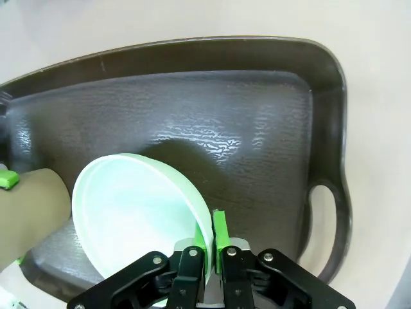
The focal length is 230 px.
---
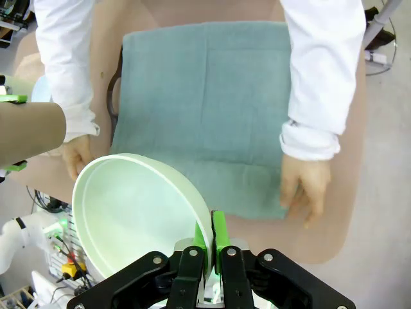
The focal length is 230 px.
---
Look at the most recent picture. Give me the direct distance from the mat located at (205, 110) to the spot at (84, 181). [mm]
Around 325 mm.
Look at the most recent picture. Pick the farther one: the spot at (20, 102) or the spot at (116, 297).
The spot at (20, 102).
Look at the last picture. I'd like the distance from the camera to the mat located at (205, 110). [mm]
Around 443 mm.
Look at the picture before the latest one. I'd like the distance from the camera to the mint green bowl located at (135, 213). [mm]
Around 164 mm.
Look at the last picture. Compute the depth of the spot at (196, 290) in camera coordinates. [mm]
Around 80 mm.
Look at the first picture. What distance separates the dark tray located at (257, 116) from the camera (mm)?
Around 169 mm.
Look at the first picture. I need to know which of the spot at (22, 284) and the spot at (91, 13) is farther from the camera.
The spot at (22, 284).
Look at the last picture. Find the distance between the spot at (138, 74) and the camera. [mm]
Around 479 mm.
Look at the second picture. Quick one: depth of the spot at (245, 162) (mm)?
Around 427 mm.
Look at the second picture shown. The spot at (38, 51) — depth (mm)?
Around 616 mm.
